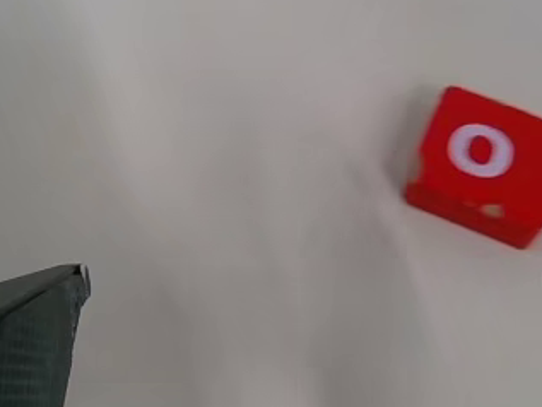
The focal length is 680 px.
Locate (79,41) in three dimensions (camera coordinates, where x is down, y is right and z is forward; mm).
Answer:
(-40, -47, 168)

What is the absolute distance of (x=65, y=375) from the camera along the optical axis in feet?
0.311

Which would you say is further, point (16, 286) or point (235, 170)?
point (235, 170)

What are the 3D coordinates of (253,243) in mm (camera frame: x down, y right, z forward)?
(9, -4, 142)

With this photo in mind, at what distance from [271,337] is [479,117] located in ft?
0.223

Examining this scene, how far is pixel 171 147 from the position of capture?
15.4cm

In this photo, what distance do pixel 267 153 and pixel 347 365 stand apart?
0.169 feet

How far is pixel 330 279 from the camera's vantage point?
0.457ft

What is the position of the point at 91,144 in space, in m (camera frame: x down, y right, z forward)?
(-0.013, -0.040, 0.153)

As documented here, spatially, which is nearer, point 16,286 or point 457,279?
point 16,286

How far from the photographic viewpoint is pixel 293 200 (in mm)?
148

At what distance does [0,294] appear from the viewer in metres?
0.083

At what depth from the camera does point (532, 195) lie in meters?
0.141

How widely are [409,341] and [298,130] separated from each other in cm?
5.5

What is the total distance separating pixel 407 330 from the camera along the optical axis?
0.134 m

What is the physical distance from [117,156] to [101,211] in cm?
1.4

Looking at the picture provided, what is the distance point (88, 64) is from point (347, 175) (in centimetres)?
6.8

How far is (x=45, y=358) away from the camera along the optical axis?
86mm

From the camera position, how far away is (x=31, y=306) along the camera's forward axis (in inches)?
3.22

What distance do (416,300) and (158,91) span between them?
77mm
